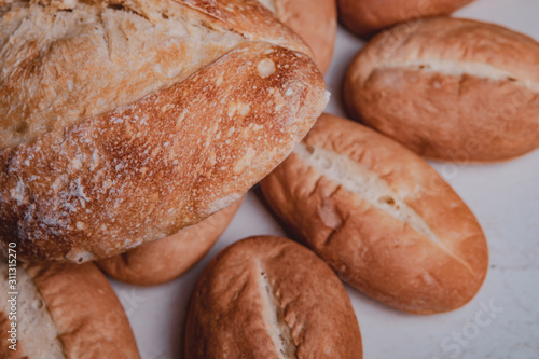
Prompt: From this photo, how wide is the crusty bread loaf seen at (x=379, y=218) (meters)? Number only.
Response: 0.07

